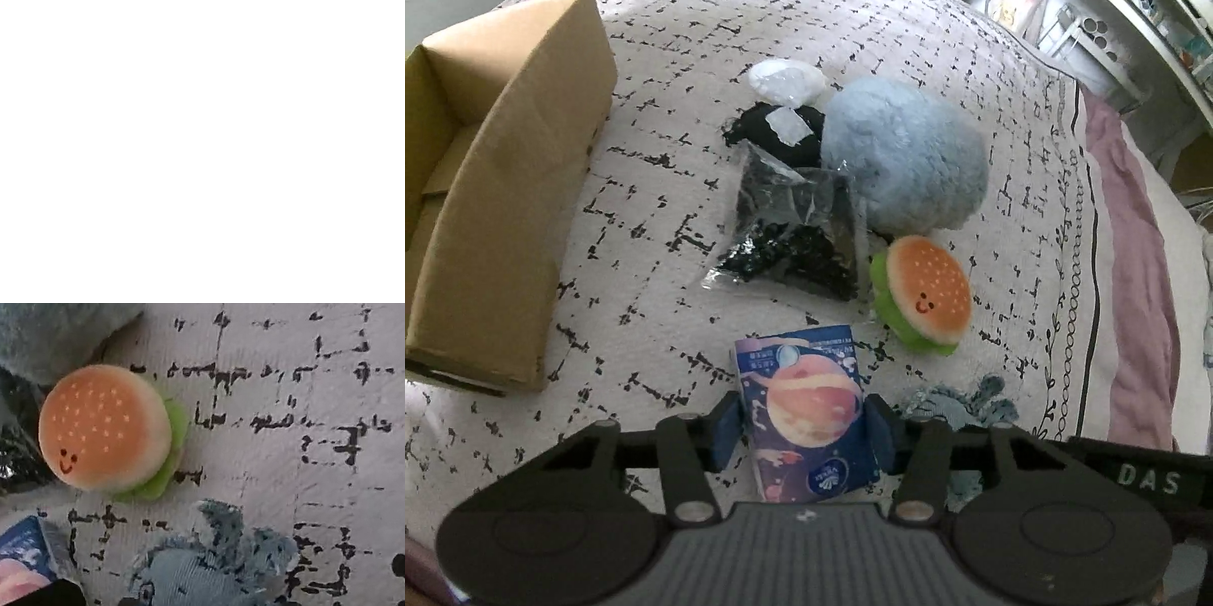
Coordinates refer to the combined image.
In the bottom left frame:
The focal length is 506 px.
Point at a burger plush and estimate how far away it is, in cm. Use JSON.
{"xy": [103, 437], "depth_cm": 17.8}
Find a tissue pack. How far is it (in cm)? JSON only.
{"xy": [18, 565], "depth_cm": 19.5}
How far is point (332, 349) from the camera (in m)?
0.175
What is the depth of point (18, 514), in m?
0.233
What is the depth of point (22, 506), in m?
0.232
